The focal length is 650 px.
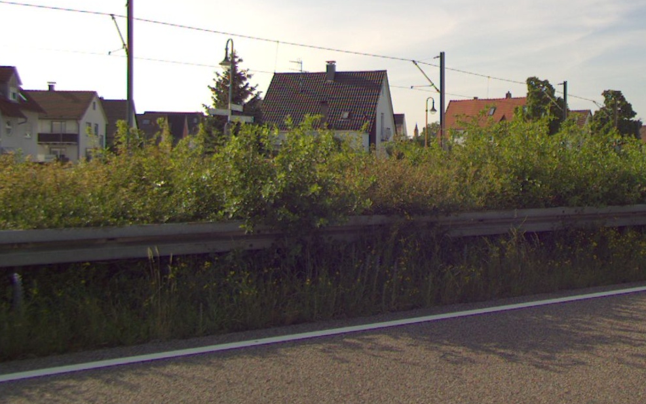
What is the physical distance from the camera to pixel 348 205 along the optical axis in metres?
6.31

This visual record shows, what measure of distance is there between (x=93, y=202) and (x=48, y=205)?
352 mm

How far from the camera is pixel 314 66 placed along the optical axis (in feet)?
175

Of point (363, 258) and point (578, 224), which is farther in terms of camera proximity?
point (578, 224)

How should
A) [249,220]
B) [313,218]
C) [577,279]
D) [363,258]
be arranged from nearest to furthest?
1. [313,218]
2. [249,220]
3. [363,258]
4. [577,279]

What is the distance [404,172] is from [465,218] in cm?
117

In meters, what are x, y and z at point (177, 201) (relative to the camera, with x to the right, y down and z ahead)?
(-1.35, -0.02, 6.27)

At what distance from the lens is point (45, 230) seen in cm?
546

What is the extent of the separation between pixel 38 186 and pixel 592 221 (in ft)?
20.9

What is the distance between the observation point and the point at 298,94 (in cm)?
5156

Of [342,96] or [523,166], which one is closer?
[523,166]

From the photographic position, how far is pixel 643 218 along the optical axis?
816cm

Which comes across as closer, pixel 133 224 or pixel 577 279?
pixel 133 224

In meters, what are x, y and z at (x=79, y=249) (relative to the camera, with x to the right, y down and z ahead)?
(-2.00, 0.37, 5.63)

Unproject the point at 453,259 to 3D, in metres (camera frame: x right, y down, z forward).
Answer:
(1.41, 0.60, 6.92)

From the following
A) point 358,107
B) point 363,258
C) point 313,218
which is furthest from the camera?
point 358,107

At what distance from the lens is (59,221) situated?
5619 millimetres

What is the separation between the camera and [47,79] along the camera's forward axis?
7561cm

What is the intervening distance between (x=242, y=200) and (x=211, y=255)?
0.56 m

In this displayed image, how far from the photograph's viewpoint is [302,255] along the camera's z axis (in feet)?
21.1

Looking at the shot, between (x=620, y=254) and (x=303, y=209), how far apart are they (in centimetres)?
433

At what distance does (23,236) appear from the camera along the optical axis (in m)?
5.41

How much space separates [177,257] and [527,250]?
4032 mm
